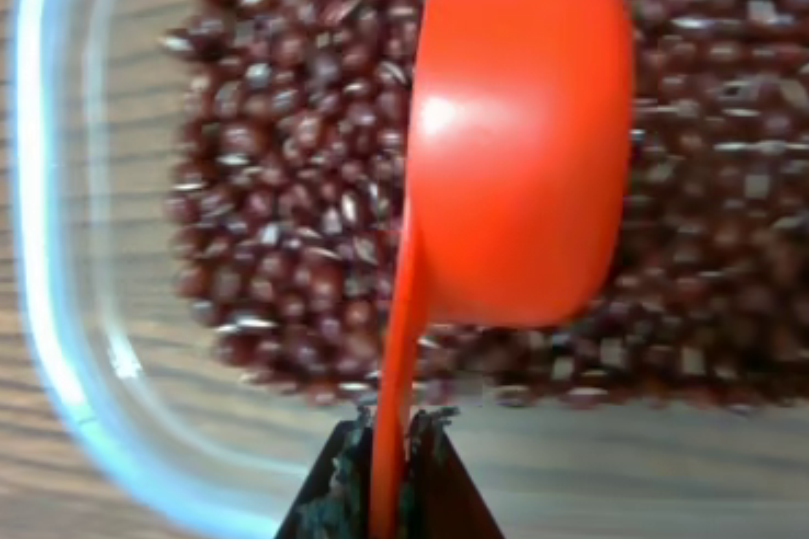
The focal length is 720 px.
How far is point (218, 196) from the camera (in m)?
0.13
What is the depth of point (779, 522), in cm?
14.9
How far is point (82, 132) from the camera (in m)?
0.20
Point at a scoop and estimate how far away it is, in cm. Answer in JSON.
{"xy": [522, 93], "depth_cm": 8.8}
